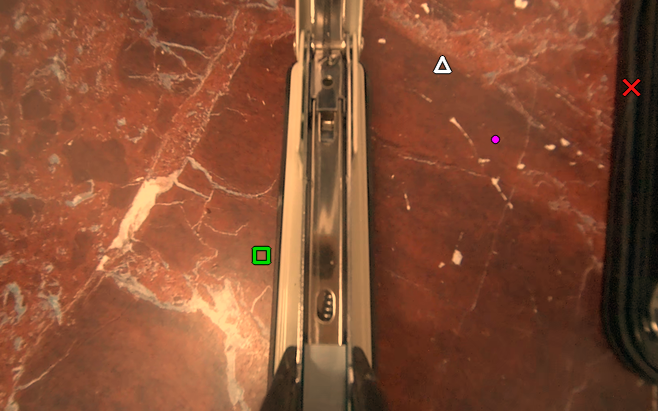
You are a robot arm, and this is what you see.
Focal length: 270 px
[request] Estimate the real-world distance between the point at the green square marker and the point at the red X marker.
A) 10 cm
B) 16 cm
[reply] B)
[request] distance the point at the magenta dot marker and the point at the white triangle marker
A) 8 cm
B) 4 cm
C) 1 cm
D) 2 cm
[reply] B)
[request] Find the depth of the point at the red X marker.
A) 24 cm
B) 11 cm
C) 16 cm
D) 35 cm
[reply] B)
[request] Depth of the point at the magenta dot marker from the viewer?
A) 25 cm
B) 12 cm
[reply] B)
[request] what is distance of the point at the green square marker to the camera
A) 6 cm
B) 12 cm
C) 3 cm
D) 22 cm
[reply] B)
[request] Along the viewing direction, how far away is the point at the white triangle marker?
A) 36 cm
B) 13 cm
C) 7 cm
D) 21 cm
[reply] B)
